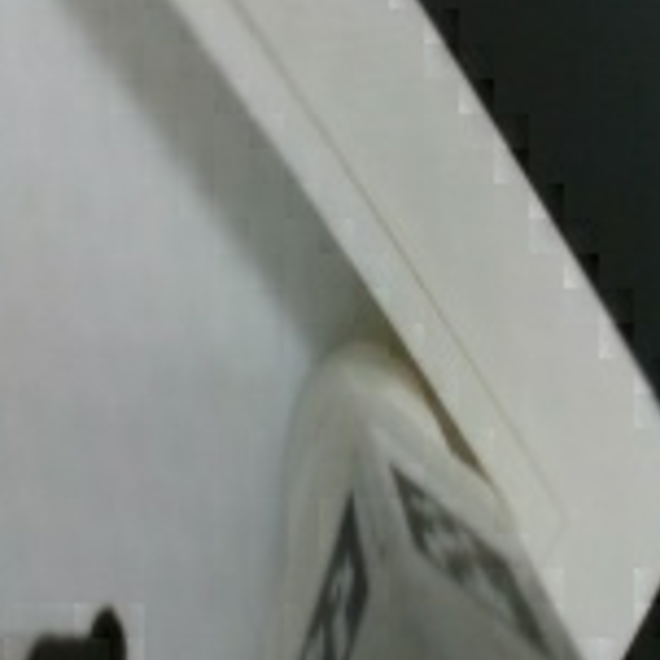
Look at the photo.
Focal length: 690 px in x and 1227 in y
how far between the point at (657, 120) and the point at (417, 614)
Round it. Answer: 11 centimeters
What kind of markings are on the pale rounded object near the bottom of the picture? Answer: It has dark patches with lighter, blurry markings inside them.
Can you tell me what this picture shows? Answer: It is a blurry close-up of a pale rounded object with dark markings, next to a long off-white strip running diagonally across a light surface, with dark areas at the edges.
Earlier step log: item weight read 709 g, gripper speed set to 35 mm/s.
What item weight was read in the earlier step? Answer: 709 g
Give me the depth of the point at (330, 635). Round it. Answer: 9 centimeters
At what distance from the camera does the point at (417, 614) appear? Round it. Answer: 7 centimeters
